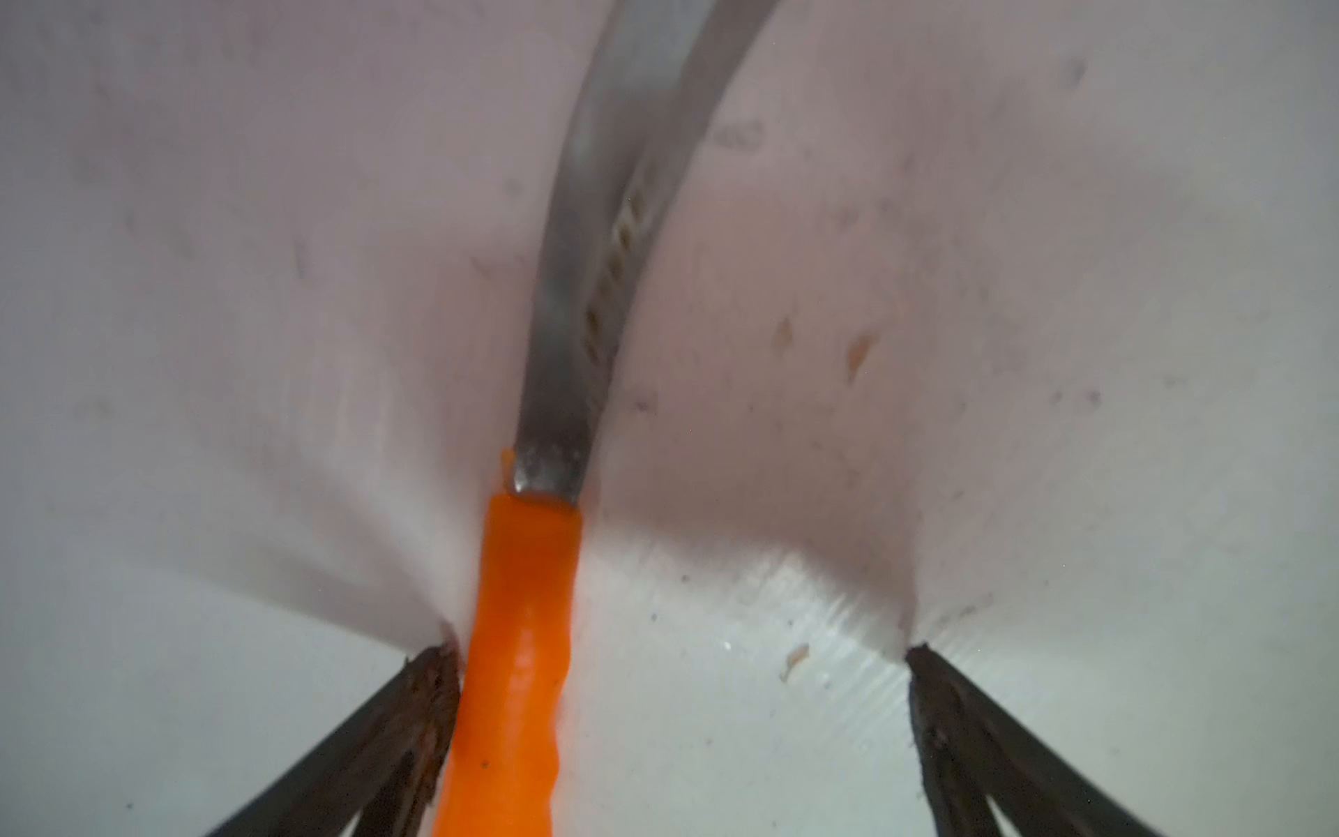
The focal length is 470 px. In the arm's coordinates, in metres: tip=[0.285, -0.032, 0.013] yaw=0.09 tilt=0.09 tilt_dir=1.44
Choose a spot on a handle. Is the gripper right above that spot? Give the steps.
Handle: at (519, 651)
Where the gripper would land: (670, 659)
Error right in the picture ≈ -0.028 m
Error up in the picture ≈ 0.013 m
Picture right, in the arm's axes = (cos(yaw), sin(yaw)) = (cos(0.09), sin(0.09)) = (0.996, 0.090)
Picture up, in the arm's axes = (-sin(yaw), cos(yaw)) = (-0.090, 0.996)
Move = error right * picture right + error up * picture up = -0.028 * (0.996, 0.090) + 0.013 * (-0.090, 0.996) = (-0.029, 0.010) m
New position = tip + move = (0.285, -0.032) + (-0.029, 0.010) = (0.256, -0.022) m
Length of the move = sqrt((-0.029)^2 + 0.010^2) = 0.031 m
Lined up (within 0.02 m)? 0.031 >= 0.02, so no
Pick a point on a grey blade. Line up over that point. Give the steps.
Grey blade: at (587, 291)
Where the gripper would land: (670, 659)
Error right in the picture ≈ -0.012 m
Error up in the picture ≈ 0.072 m
Picture right, in the arm's axes = (cos(yaw), sin(yaw)) = (cos(0.09), sin(0.09)) = (0.996, 0.090)
Picture up, in the arm's axes = (-sin(yaw), cos(yaw)) = (-0.090, 0.996)
Move = error right * picture right + error up * picture up = -0.012 * (0.996, 0.090) + 0.072 * (-0.090, 0.996) = (-0.018, 0.071) m
New position = tip + move = (0.285, -0.032) + (-0.018, 0.071) = (0.267, 0.039) m
Length of the move = sqrt((-0.018)^2 + 0.071^2) = 0.073 m
Lined up already (within 0.02 m)? 0.073 >= 0.02, so no
